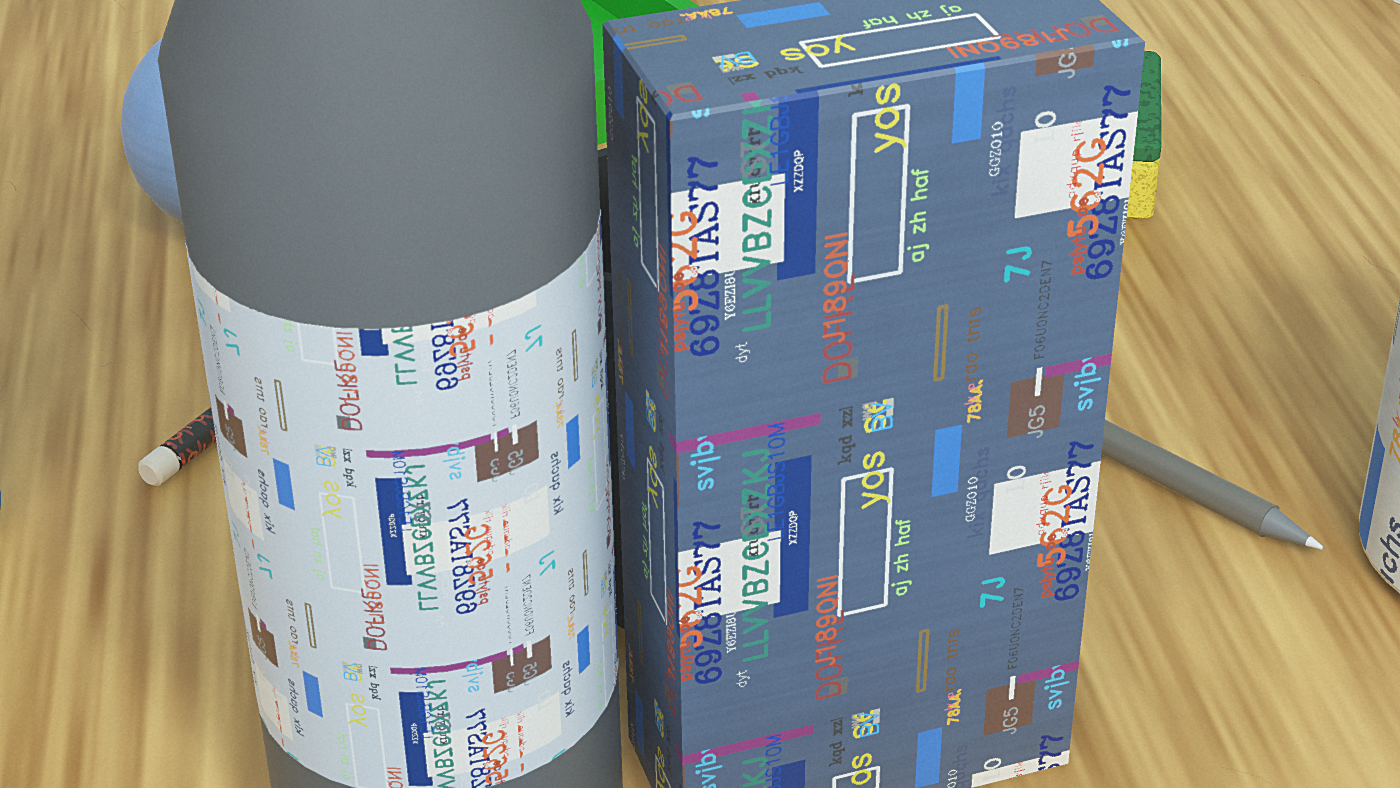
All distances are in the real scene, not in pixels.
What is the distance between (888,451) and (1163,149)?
13.20 inches

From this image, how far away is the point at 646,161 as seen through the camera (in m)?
0.42

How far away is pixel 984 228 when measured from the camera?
43.8 cm

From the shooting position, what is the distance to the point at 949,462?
46.7 centimetres

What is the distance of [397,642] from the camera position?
0.44 m

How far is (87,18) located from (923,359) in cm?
49.7

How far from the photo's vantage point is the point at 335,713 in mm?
459

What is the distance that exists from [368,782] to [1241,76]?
1.508 feet

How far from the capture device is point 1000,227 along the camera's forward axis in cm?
44.0

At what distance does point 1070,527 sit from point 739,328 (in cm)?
9.7

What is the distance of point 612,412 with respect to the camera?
1.719 ft

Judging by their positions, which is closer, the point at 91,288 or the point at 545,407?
the point at 545,407

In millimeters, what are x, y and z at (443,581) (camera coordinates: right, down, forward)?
(-47, 35, 437)

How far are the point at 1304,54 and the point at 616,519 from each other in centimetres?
38.5

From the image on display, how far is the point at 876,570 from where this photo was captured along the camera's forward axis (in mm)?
477

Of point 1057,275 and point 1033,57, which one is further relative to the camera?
point 1057,275

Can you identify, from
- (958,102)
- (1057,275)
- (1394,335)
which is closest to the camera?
(958,102)

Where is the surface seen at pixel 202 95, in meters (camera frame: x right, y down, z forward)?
(-0.083, -0.050, 0.392)

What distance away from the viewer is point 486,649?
0.45 meters

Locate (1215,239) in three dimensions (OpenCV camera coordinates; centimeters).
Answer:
(15.7, -4.7, 71.6)

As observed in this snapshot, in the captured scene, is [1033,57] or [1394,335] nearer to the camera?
[1033,57]

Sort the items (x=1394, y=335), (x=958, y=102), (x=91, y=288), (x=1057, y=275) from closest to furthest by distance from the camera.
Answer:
(x=958, y=102), (x=1057, y=275), (x=1394, y=335), (x=91, y=288)

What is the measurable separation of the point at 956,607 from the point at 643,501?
0.229 ft
